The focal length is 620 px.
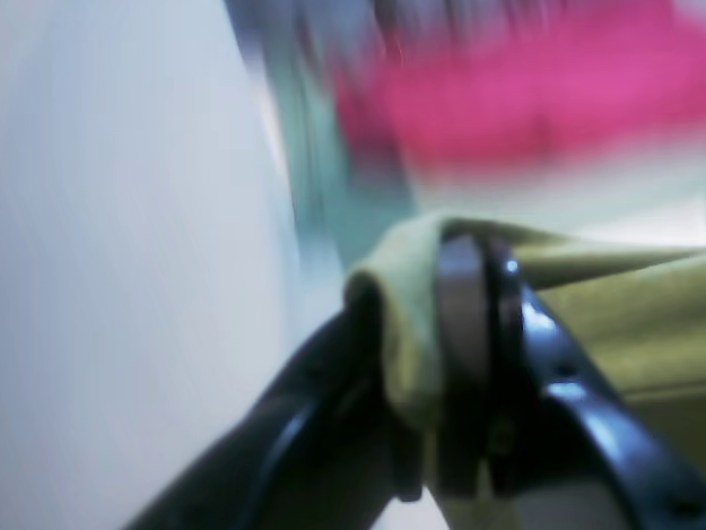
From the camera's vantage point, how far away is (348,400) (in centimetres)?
8.4

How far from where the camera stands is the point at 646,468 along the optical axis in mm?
62

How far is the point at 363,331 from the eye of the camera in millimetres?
97

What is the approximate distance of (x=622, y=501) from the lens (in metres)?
0.058

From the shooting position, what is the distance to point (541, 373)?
0.081 metres

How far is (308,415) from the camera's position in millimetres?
78
